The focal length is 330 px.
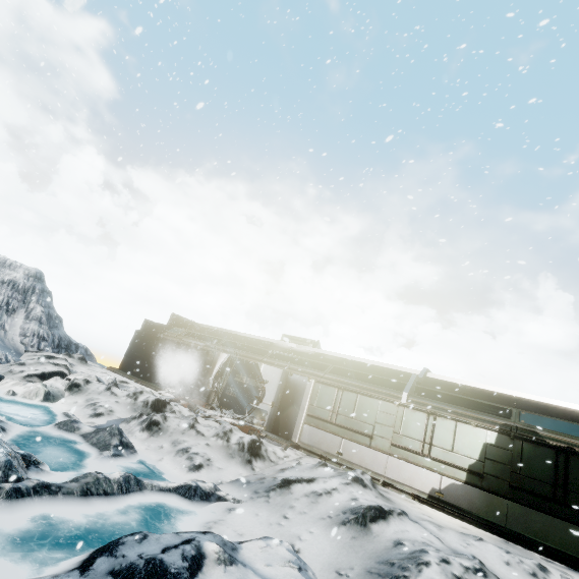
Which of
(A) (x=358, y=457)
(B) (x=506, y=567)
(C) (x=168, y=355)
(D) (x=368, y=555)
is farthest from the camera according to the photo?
(C) (x=168, y=355)

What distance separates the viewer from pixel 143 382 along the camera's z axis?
18.9 meters

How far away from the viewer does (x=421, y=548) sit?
641 centimetres

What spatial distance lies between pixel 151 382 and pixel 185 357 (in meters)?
2.84

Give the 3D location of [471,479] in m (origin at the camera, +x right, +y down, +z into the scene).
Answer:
(5.73, 6.02, 9.93)

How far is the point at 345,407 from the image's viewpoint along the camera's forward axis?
12912 millimetres

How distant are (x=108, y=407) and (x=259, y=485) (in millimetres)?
7031

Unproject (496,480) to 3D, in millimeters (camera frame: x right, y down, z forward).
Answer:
(6301, 5874, 9613)

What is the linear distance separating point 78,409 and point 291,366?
8.62 meters

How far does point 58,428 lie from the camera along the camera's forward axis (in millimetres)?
9974

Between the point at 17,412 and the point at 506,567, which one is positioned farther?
the point at 17,412

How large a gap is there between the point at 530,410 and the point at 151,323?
22046 mm

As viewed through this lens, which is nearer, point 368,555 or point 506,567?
point 368,555

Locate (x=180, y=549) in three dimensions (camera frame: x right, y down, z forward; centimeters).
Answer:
(-165, 400, 497)

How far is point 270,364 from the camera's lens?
52.8ft

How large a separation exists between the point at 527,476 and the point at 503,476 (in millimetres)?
633

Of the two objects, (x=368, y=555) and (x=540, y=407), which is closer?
(x=368, y=555)

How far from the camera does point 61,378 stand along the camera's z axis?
1403 centimetres

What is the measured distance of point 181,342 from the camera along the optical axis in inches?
771

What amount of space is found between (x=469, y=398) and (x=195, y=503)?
9.83 metres

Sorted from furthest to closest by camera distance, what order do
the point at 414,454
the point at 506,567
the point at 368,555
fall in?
the point at 414,454
the point at 506,567
the point at 368,555

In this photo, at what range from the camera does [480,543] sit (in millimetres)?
7794

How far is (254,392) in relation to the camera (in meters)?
25.2
